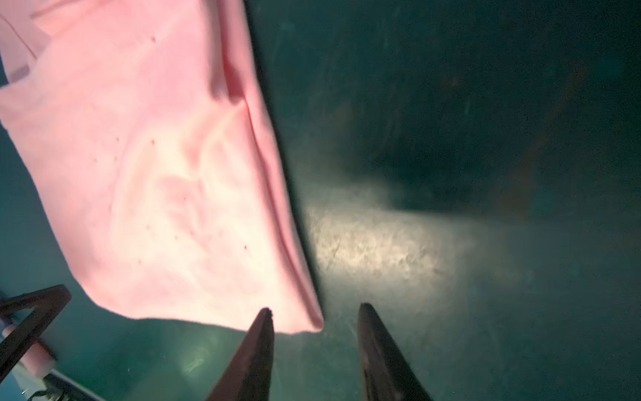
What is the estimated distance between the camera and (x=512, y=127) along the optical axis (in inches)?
3.82

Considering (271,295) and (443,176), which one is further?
(271,295)

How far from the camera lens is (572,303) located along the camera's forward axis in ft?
0.370

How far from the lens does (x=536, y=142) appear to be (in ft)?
0.316

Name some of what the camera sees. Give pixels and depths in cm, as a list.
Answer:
- pink t-shirt (153, 157): 13.6 cm

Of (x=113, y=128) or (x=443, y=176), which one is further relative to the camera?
(x=113, y=128)

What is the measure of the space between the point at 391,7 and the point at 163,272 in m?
0.204

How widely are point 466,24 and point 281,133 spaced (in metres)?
0.087

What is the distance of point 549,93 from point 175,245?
0.664 feet

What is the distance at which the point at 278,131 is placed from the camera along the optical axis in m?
0.128

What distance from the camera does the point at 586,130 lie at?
0.297 ft

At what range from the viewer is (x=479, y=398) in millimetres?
145

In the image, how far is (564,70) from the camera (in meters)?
0.087

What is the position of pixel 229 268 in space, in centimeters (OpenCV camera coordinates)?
(-5.8, 4.0, 16.0)

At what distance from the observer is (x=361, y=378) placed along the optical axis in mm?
170

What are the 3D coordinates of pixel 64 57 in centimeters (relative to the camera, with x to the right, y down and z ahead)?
(-15.3, -8.0, 13.7)

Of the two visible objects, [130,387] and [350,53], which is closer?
[350,53]

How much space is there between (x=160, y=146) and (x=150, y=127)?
0.40 inches
